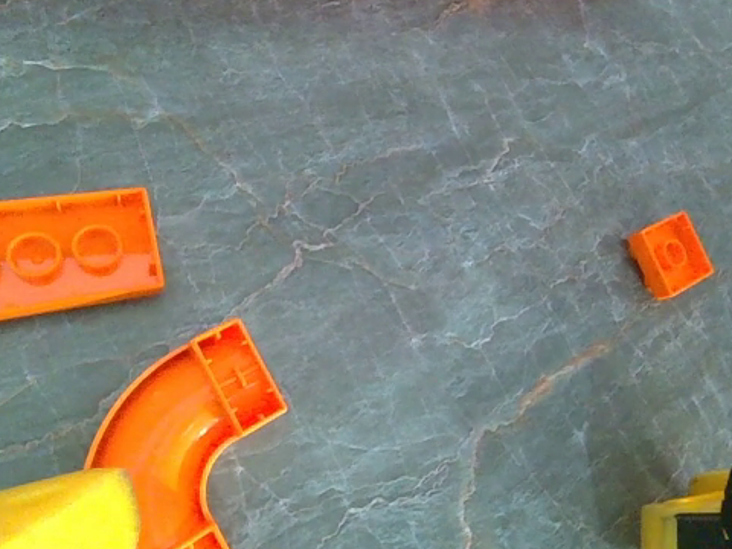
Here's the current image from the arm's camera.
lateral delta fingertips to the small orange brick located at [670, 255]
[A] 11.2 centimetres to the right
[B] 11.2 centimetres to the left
[A]
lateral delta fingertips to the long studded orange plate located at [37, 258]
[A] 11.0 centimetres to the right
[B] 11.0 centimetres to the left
[B]
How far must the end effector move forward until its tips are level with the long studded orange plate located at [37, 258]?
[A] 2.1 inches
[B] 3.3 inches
[B]
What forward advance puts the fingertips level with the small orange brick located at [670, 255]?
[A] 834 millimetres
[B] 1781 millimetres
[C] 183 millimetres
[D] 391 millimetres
[C]
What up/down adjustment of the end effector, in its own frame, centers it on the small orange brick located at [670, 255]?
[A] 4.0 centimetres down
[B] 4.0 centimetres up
[A]
